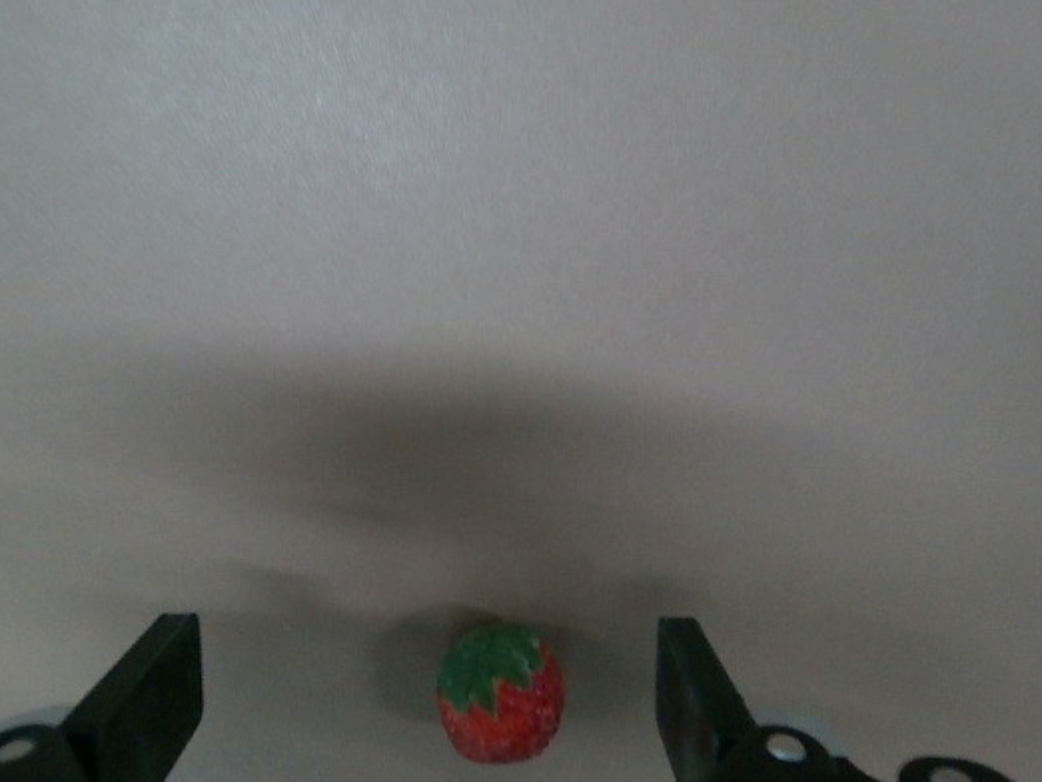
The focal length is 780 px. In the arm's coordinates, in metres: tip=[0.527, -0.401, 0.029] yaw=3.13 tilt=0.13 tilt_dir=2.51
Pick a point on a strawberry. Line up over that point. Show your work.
Strawberry: pixel (502, 691)
Going straight down, the gripper lands at: (424, 559)
Offset right in the image ~ 0.016 m
Offset up in the image ~ -0.021 m
Image right, in the arm's axes = (cos(yaw), sin(yaw)) = (cos(3.13), sin(3.13)) = (-1.000, 0.012)
Image up, in the arm's axes = (-sin(yaw), cos(yaw)) = (-0.012, -1.000)
Move = offset right * image right + offset up * image up = 0.016 * (-1.000, 0.012) + (-0.021) * (-0.012, -1.000) = (-0.016, 0.021) m
Target = tip + move = (0.527, -0.401) + (-0.016, 0.021) = (0.511, -0.380) m
Length of the move = sqrt((-0.016)**2 + 0.021**2) = 0.026 m
Lined up before moving (within 0.02 m)? 0.026 >= 0.02, so no
